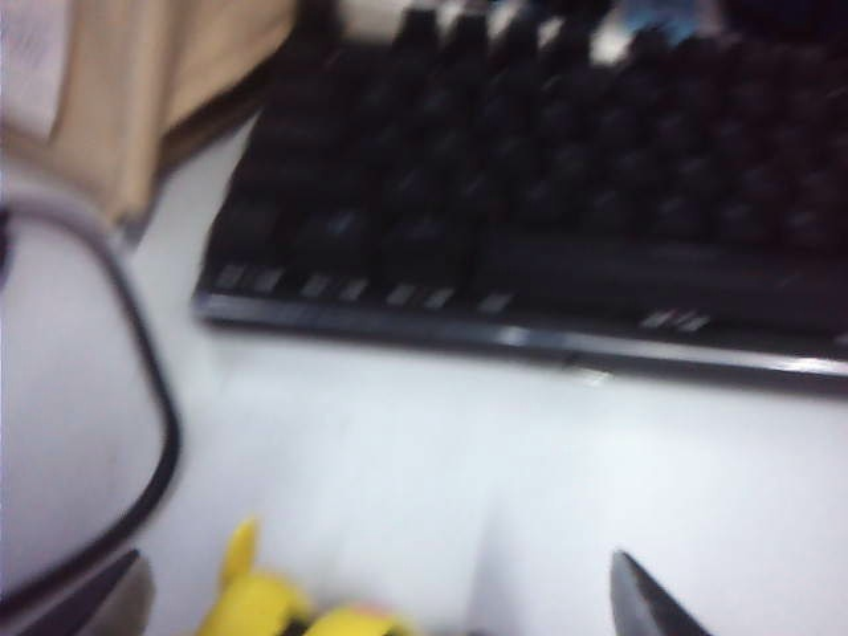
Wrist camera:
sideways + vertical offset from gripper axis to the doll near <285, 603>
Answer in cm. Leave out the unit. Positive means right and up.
(-2.3, -3.5)
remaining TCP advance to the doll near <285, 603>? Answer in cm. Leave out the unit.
1.8
